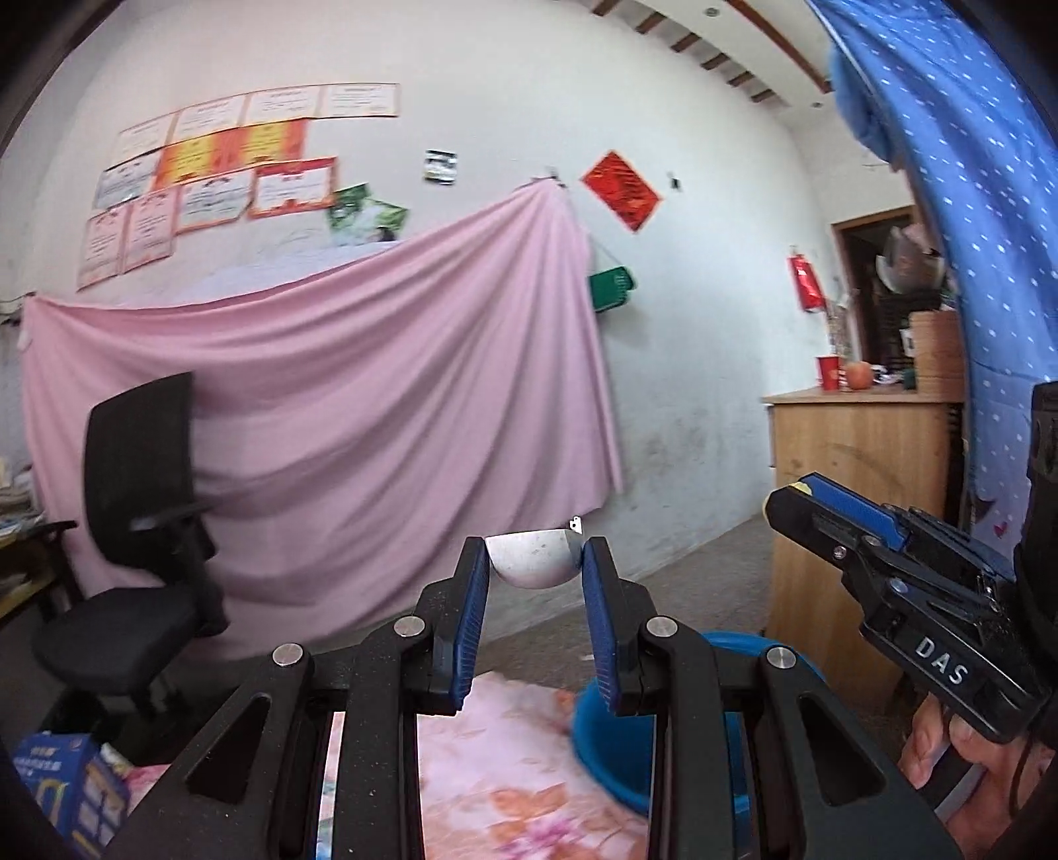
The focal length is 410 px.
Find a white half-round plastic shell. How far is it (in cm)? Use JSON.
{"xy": [529, 559], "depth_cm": 11.8}
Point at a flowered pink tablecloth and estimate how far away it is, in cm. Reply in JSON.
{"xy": [503, 761], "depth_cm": 25.8}
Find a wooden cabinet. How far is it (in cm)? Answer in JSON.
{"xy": [854, 477], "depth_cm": 57.4}
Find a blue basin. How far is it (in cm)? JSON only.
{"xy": [609, 741], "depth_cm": 35.7}
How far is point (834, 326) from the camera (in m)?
2.45
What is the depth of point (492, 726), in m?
0.31
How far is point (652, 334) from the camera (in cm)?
148.1
